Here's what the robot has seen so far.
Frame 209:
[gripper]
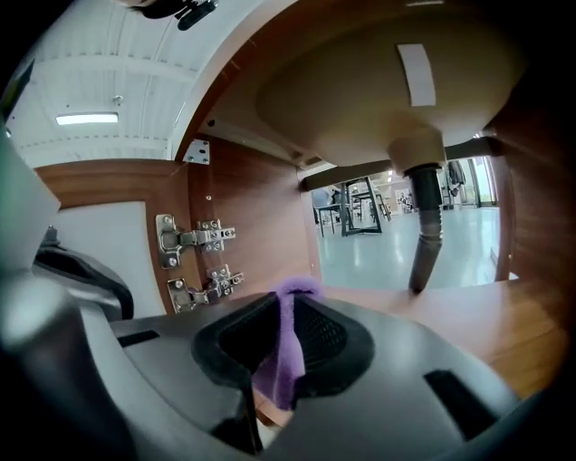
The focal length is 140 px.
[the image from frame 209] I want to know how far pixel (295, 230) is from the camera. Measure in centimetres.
~36.3 centimetres
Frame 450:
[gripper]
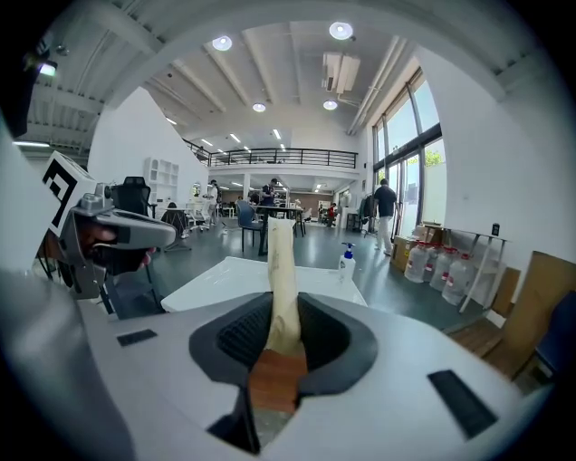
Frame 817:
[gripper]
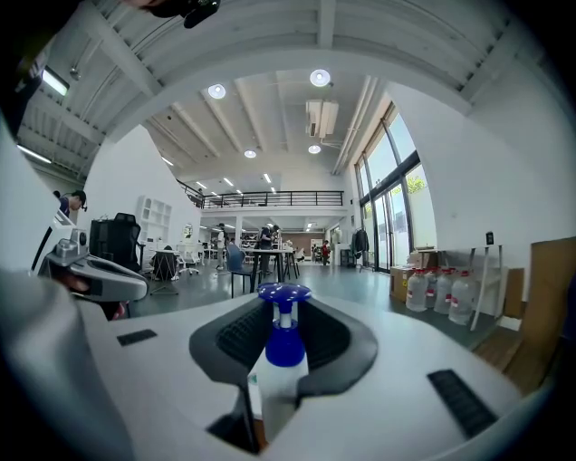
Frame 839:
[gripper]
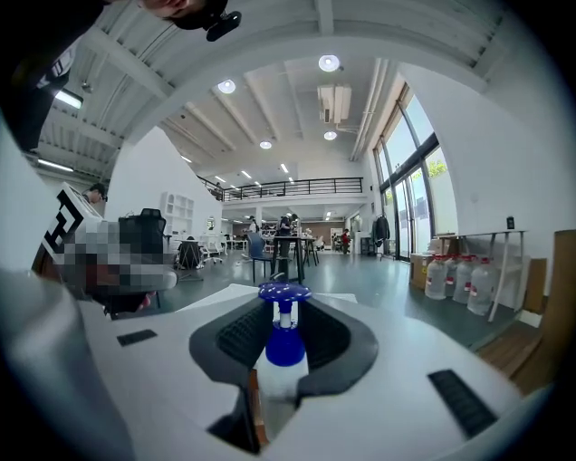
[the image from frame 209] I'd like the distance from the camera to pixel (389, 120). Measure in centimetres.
~9.7 centimetres
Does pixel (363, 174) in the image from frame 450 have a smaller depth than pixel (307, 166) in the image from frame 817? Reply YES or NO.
YES
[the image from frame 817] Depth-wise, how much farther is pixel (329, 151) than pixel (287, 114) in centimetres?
~147.7 centimetres
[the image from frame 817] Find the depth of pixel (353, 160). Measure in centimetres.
~491.3 centimetres
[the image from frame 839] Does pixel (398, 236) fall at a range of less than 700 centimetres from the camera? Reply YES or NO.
YES
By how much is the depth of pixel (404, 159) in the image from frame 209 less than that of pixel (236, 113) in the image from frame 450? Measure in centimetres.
535.8 centimetres
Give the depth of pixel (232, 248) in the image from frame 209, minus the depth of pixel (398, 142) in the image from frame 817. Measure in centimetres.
-225.4 centimetres
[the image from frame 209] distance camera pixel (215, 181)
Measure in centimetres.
~20.1 centimetres
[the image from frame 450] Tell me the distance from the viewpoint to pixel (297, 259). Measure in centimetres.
~205.3 centimetres
